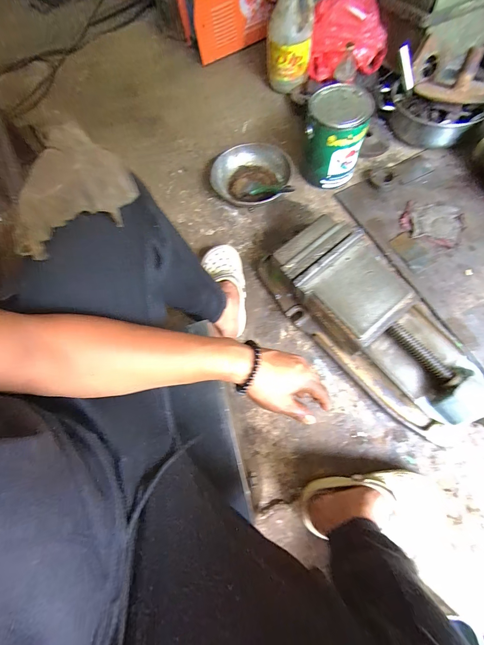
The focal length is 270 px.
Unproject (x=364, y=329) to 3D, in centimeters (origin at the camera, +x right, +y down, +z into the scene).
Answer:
(26.1, 1.2, 57.5)

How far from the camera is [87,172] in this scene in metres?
0.293

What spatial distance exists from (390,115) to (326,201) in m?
0.402

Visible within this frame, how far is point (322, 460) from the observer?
63.3 cm

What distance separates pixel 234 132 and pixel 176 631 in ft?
3.991

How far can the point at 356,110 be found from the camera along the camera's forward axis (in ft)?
2.178

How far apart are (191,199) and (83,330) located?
2.567 ft

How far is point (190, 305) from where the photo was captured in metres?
0.515

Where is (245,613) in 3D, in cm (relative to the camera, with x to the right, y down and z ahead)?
(0.3, 22.4, 22.7)

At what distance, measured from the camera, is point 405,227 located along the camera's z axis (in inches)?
30.22

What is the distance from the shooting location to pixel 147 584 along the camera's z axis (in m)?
0.243

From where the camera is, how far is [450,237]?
29.12 inches

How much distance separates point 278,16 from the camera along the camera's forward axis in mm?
818

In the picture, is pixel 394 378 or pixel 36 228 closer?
pixel 36 228

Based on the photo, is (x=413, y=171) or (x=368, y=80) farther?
(x=368, y=80)

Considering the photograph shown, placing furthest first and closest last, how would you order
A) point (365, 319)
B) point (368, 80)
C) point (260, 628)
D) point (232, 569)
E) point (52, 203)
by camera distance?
point (368, 80)
point (365, 319)
point (52, 203)
point (232, 569)
point (260, 628)

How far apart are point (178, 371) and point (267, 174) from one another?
83.4 cm

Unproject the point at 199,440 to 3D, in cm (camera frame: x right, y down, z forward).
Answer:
(-6.7, 18.8, 45.6)

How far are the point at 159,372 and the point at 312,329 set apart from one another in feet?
1.586

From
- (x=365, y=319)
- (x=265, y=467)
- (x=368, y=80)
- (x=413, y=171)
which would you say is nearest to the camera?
(x=365, y=319)

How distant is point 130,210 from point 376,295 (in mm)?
509

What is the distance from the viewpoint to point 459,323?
0.669 meters

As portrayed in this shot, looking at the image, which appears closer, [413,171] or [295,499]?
[295,499]
